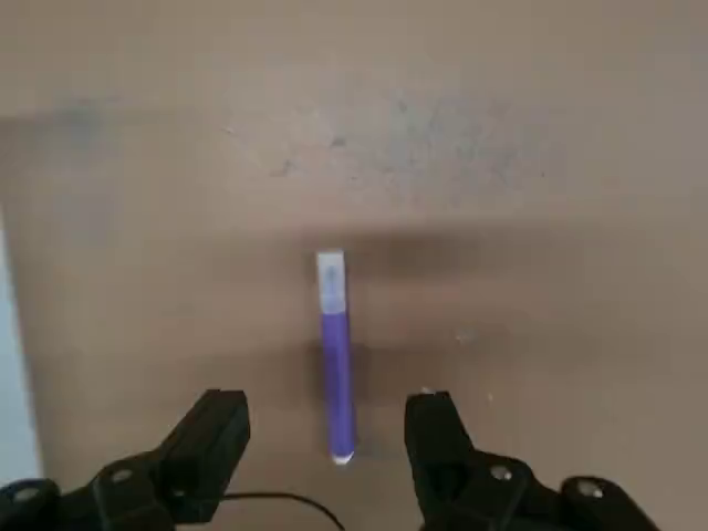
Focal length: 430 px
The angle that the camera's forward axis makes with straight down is 10 deg.
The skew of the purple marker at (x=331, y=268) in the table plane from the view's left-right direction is 86 deg.
